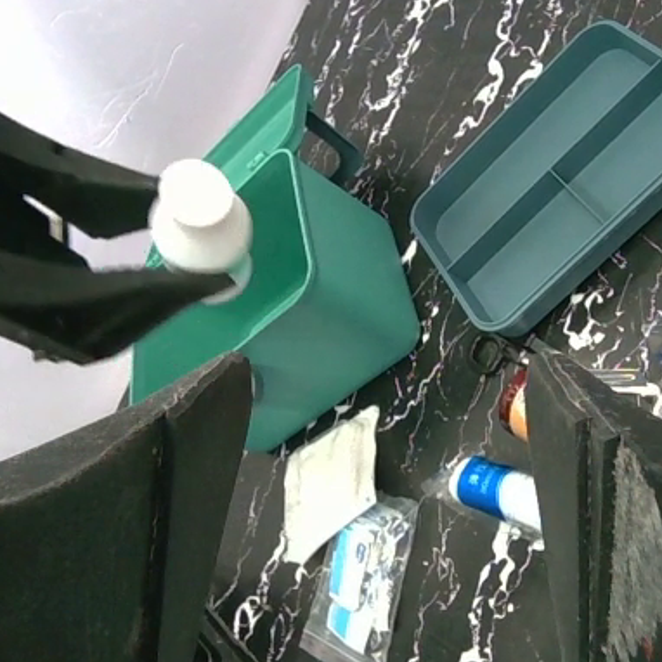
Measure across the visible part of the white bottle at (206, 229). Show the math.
Real size ≈ 4.7 cm
Endpoints: (149, 229), (252, 229)
Apparent size = 252 - 149 = 103 px
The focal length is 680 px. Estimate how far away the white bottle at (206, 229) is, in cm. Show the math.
Depth = focal length * real size / apparent size = 680 * 4.7 / 103 = 31.0 cm
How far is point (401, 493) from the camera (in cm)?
49.5
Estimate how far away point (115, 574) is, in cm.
8.1
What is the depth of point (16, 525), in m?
0.061
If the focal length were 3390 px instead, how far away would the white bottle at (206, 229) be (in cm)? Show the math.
Depth = focal length * real size / apparent size = 3390 * 4.7 / 103 = 154.7 cm
